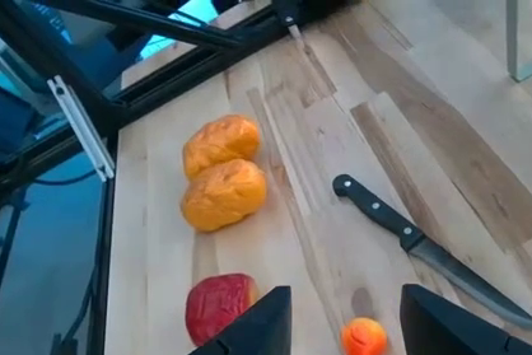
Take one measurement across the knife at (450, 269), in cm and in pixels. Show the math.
True size ~ 20.1 cm
Opposite edges: (334, 179), (527, 329)
Size in pixels = sqrt((527 - 334)**2 + (329 - 179)**2) = 244 px
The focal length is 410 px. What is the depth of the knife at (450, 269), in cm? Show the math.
Distance = focal length * true size / size in pixels = 410 * 20.1 / 244 = 33.8 cm
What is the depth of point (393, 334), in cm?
29.7
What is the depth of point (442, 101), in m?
0.405
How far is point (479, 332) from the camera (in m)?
0.077
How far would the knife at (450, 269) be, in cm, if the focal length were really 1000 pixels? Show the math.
Distance = focal length * true size / size in pixels = 1000 * 20.1 / 244 = 82.4 cm
